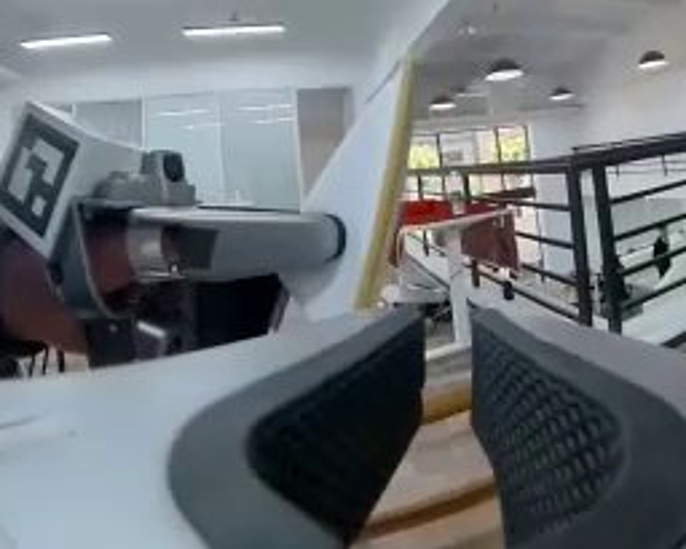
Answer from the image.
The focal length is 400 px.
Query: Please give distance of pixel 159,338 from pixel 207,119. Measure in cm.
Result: Roughly 591.2 centimetres.
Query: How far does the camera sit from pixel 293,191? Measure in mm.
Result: 5859 millimetres from the camera.
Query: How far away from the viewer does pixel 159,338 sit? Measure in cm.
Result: Depth: 22.9 centimetres.
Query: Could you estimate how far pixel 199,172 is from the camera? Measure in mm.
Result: About 5725 millimetres from the camera.
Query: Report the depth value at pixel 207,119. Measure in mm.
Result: 5449 millimetres, roughly.
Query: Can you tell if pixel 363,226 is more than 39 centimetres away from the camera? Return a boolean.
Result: false
